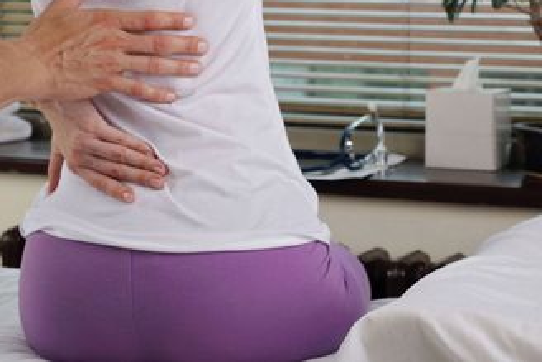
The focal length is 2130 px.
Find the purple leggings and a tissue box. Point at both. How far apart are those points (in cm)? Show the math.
Purple leggings: pixel (189, 303), depth ~ 220.8 cm
Tissue box: pixel (468, 129), depth ~ 343.1 cm
Difference in the image plane ~ 53.6 cm
Depth difference = 343.1 - 220.8 = 122.3 cm
Total distance = sqrt(difference in the image plane**2 + depth difference**2) = sqrt(53.6**2 + 122.3**2) = 133.5 cm
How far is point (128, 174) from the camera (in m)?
2.21
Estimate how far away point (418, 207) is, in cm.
333.6
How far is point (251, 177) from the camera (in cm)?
219.9
